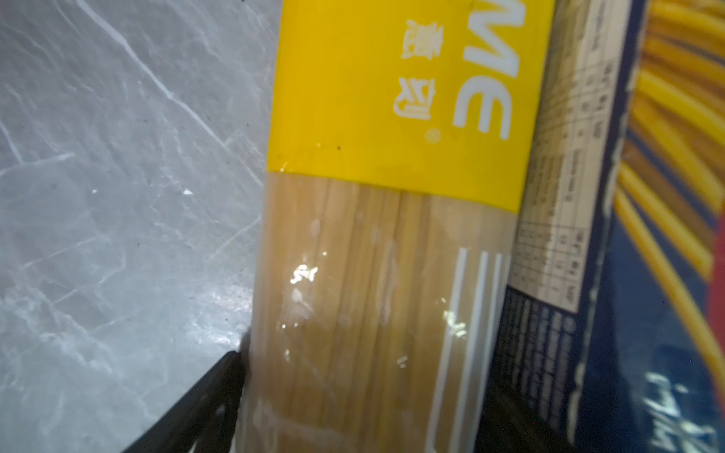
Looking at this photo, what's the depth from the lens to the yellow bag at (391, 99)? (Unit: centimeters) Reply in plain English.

The estimated depth of the yellow bag at (391, 99) from the camera is 6.2 cm.

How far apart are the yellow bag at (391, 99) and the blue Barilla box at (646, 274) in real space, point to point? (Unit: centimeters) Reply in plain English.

A straight line from the yellow bag at (391, 99) to the blue Barilla box at (646, 274) would be 6.7 cm long.

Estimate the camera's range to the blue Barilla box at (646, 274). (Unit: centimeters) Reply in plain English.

From the lens, the blue Barilla box at (646, 274) is about 5.5 cm away.

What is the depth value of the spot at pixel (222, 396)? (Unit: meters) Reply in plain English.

Relative to the camera, the spot at pixel (222, 396) sits at a depth of 0.076 m.

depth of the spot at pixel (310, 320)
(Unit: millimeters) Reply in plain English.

Seen from the camera, the spot at pixel (310, 320) lies at a depth of 65 mm.

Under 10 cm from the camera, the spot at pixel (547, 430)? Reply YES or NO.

YES

